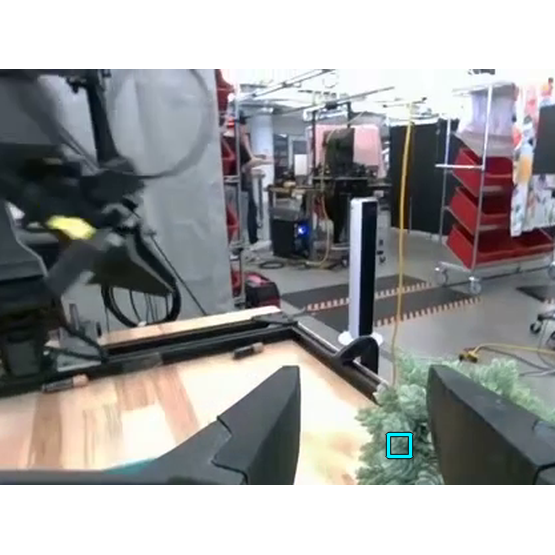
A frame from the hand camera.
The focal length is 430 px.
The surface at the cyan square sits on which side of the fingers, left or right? right
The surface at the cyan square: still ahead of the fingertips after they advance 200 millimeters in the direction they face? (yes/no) No.
